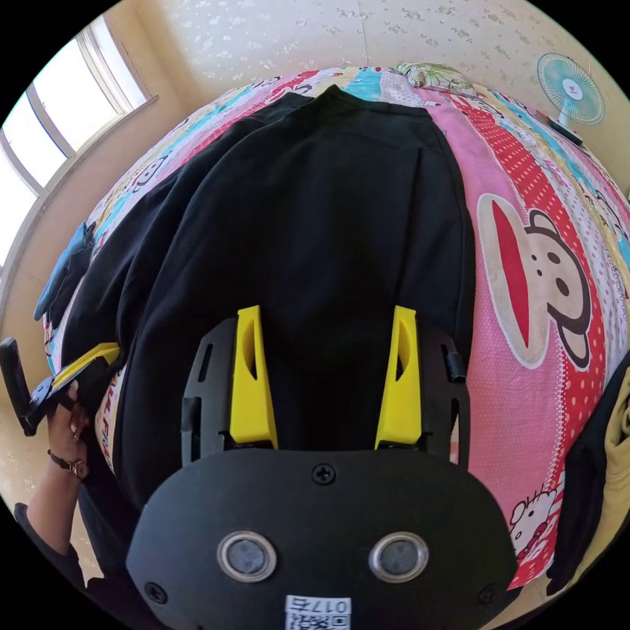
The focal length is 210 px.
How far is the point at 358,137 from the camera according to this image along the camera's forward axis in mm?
204

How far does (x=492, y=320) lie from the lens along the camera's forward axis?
12.2 cm

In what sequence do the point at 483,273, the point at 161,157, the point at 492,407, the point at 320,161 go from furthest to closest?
the point at 161,157 > the point at 320,161 > the point at 483,273 > the point at 492,407

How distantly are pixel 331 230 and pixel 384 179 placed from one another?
0.312 ft

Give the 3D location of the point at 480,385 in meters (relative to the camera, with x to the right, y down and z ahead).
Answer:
(0.109, 0.047, 0.108)

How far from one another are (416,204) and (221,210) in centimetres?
17.1

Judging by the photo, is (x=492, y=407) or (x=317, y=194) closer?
(x=492, y=407)

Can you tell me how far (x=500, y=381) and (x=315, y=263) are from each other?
155mm

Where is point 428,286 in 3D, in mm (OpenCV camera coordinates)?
(82, -21, 139)

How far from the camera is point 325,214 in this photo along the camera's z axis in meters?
0.156

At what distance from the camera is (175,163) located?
1.234 ft

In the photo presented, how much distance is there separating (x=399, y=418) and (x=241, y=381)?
0.059 m

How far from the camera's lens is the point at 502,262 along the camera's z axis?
0.443 ft

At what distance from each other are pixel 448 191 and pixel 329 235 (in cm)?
14.3

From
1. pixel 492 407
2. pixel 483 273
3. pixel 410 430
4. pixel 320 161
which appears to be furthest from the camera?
pixel 320 161

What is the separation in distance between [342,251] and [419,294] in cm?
6.4

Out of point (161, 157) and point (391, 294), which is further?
point (161, 157)

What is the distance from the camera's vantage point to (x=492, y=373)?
10.9 cm

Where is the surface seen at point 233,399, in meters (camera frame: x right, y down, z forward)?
(-0.030, 0.031, 0.070)

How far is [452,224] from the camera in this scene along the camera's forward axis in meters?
0.153

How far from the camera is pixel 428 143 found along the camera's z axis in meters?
0.202

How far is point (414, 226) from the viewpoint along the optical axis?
15.7cm

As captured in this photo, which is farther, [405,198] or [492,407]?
[405,198]
